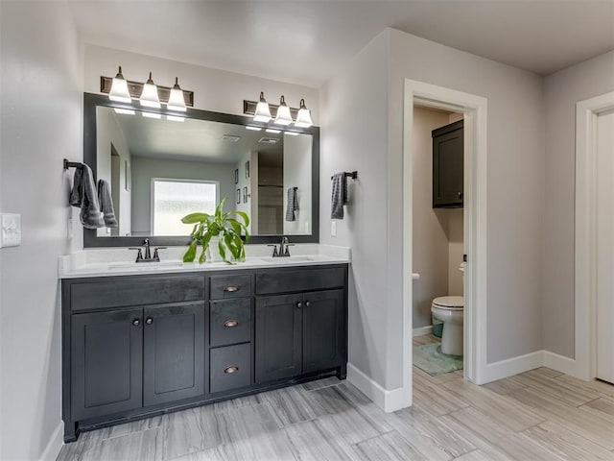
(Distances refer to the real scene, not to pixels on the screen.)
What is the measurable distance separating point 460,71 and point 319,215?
1.57 m

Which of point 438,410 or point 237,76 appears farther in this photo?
point 237,76

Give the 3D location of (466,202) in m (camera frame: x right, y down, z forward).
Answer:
(1.24, -0.22, 2.53)

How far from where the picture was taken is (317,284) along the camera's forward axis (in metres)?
2.47

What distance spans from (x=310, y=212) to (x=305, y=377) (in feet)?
4.55

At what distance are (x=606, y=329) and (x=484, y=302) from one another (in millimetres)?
960

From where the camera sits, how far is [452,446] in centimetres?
176

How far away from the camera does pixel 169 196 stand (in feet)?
8.35

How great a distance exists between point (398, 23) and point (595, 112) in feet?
5.82

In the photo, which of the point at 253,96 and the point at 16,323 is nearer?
the point at 16,323

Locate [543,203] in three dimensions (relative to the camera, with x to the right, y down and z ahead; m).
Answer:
(2.04, -0.24, 2.80)

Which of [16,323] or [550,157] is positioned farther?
[550,157]

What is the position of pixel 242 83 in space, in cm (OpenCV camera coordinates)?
(-54, -123, 272)

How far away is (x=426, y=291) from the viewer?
3.55 metres

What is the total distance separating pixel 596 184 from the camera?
254 centimetres

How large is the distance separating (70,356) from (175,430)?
73cm

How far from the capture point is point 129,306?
6.38 feet

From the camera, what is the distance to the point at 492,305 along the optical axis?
2.54 metres

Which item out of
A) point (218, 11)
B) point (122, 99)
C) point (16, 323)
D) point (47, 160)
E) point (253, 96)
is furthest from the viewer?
point (253, 96)

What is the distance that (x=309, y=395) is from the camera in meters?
2.33

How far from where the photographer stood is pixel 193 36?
7.13 ft

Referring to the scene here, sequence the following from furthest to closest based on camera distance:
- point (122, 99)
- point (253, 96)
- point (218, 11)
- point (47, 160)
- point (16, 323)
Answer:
point (253, 96) → point (122, 99) → point (218, 11) → point (47, 160) → point (16, 323)

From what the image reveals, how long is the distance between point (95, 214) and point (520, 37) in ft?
9.81
